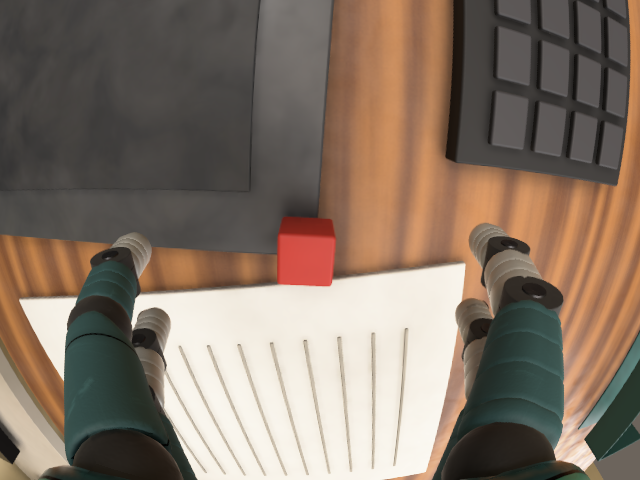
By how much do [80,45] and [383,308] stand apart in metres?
0.276

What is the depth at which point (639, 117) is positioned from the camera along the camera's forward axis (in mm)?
182

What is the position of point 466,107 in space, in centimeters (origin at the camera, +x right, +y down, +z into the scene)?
(8.6, -7.8, 17.0)

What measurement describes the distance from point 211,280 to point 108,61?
0.165m

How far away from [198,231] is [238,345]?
3.93 inches

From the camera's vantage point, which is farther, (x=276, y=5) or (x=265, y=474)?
(x=265, y=474)

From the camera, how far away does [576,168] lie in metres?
0.184

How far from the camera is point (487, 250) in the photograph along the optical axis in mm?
106

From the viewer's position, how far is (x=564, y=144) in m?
0.177

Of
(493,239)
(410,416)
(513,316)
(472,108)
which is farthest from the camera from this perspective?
(410,416)

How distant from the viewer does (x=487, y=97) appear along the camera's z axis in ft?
0.550

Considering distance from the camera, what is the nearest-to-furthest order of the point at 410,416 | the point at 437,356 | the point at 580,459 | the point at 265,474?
the point at 437,356 < the point at 410,416 < the point at 265,474 < the point at 580,459

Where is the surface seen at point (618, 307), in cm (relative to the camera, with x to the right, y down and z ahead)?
(33.5, 7.6, 25.9)

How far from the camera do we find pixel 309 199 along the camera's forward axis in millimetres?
190

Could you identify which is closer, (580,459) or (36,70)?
(36,70)

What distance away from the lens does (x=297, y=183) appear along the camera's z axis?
186mm

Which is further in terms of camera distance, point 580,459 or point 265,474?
point 580,459

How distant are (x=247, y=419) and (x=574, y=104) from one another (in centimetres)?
37.9

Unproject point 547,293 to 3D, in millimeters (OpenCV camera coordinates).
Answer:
(59, 14, 71)

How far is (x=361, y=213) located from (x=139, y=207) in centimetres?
14.4

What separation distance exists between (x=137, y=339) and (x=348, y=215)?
146 millimetres

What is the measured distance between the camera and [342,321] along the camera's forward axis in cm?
23.8

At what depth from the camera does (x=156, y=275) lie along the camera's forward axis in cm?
22.7
